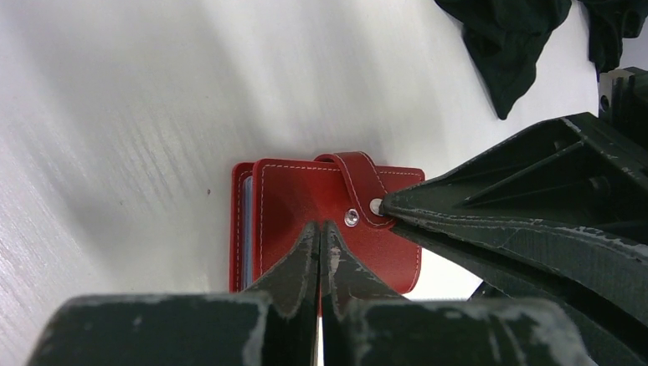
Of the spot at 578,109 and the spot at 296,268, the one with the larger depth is the spot at 578,109.
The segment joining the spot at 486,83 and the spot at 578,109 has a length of 200 millimeters.
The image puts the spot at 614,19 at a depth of 369 millimeters.
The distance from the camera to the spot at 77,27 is 122 millimeters.
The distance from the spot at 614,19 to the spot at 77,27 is 472 millimeters.
